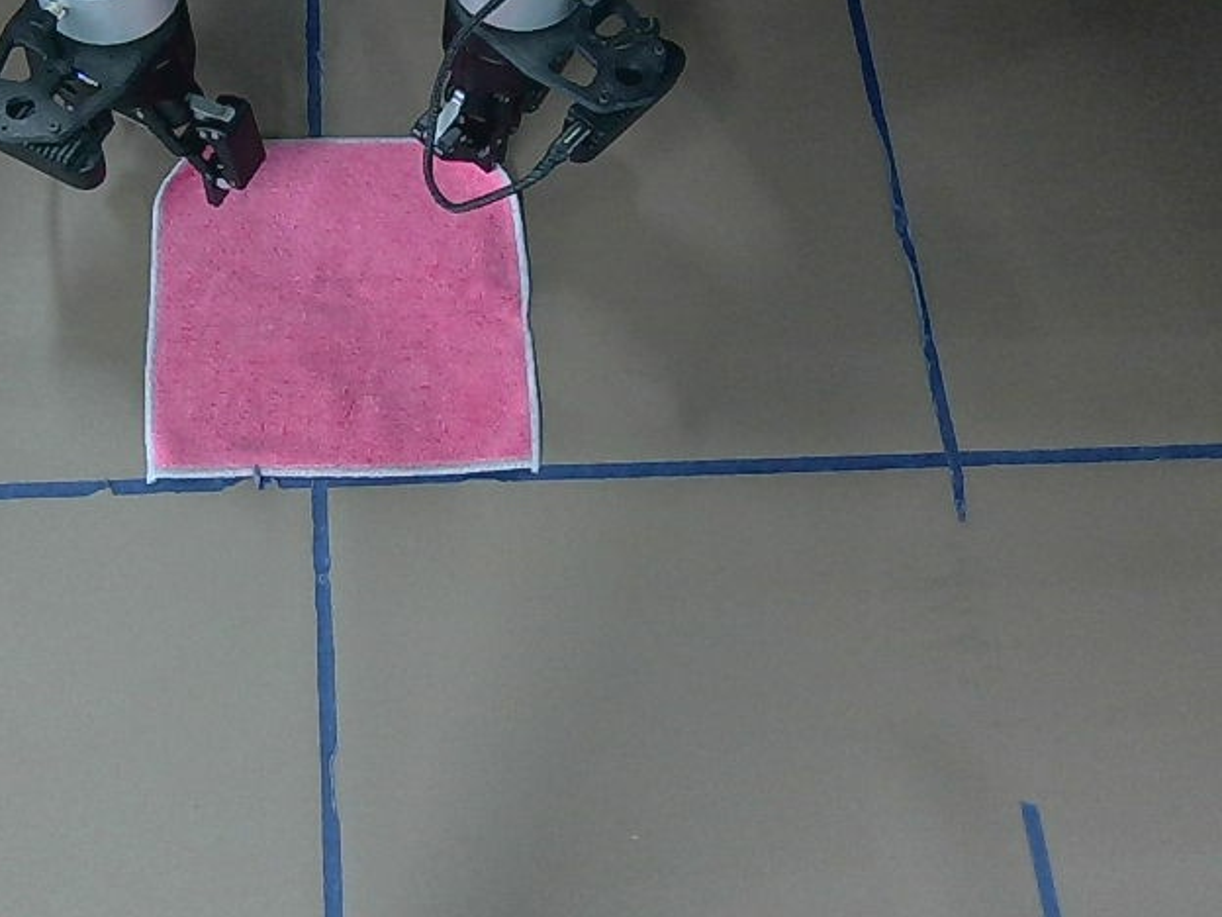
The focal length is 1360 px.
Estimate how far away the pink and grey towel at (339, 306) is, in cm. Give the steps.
Opposite edges: (147, 315), (531, 297)
Real span ≈ 24.9 cm
Span in the image = √((531 − 147)² + (315 − 297)²) = 384 px
Depth = focal length × real span ÷ span in the image = 1360 × 24.9 ÷ 384 = 88.2 cm
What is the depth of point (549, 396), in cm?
86.3
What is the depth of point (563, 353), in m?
0.875
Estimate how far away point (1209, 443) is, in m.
0.872
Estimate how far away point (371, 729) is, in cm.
77.5
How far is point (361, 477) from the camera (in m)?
0.836
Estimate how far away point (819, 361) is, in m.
0.881
